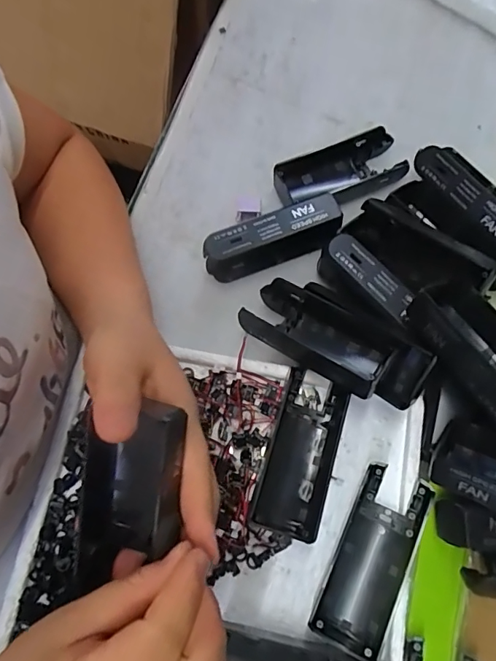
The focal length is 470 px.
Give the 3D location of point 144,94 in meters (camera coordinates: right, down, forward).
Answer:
(-0.121, -0.274, 0.547)

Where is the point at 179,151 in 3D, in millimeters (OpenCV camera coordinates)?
(-61, -160, 423)

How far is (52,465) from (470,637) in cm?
29.7

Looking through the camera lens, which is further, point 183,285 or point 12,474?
point 183,285

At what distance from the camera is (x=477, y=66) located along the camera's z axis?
43.7 centimetres

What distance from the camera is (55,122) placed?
0.367 m

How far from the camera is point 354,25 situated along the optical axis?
0.458m

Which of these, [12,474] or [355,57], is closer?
[12,474]

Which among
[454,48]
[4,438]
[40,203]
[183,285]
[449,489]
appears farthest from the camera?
[454,48]

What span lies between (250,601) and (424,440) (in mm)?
159

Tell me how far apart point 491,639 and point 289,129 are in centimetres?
41.9

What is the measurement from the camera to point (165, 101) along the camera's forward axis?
1.779 ft

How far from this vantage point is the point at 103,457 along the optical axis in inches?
9.83

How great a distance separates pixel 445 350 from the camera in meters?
0.298

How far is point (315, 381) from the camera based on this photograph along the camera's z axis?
34.5 cm

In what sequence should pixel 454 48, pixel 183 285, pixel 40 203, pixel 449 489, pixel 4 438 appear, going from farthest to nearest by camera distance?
pixel 454 48
pixel 183 285
pixel 40 203
pixel 449 489
pixel 4 438

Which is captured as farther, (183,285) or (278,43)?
(278,43)

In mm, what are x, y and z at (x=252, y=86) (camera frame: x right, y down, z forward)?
(4, -231, 446)

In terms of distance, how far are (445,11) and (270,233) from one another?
1.038ft

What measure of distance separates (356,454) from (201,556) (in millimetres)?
159

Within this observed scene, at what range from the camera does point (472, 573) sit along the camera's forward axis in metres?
0.284

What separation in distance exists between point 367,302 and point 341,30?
294 millimetres

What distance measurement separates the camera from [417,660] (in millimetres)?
295
